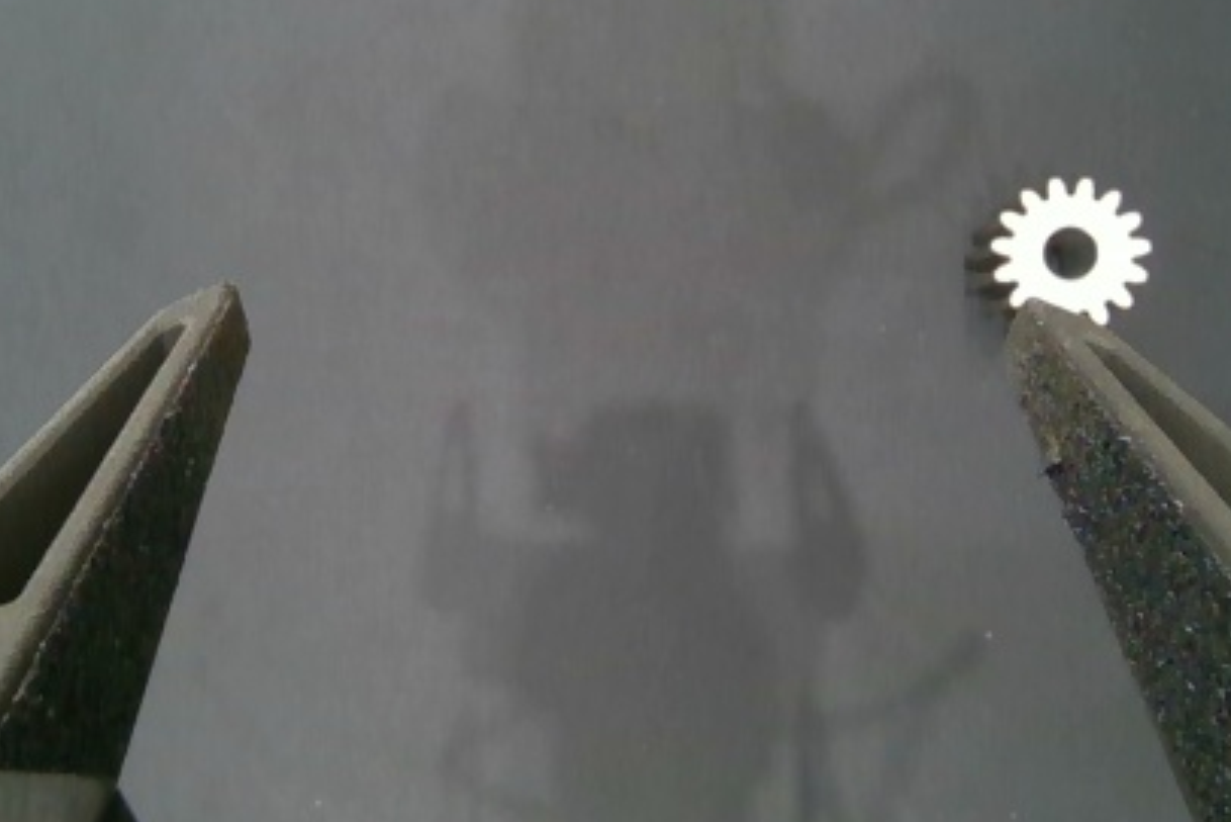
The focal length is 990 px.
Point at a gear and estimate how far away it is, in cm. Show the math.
Position in the image: (1068, 247)
Endpoints: (997, 234), (1134, 258)
Size in the image = √((1134 - 997)² + (258 - 234)²) = 139 px
True size ≈ 3.7 cm
Depth = focal length · true size / size in the image = 990 · 3.7 / 139 = 26.4 cm
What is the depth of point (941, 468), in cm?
29.7
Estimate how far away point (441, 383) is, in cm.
31.6
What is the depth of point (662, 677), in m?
0.30
